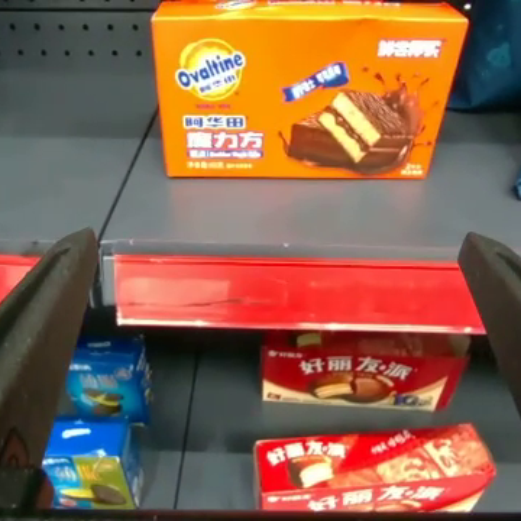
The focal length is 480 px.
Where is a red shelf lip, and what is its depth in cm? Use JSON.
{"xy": [178, 290], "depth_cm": 27.3}
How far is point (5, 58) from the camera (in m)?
0.482
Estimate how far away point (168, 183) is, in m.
0.323
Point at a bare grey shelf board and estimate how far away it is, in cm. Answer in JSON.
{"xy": [268, 217], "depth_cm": 29.4}
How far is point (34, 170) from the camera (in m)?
0.336
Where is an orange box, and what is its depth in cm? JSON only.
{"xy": [303, 84], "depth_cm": 29.3}
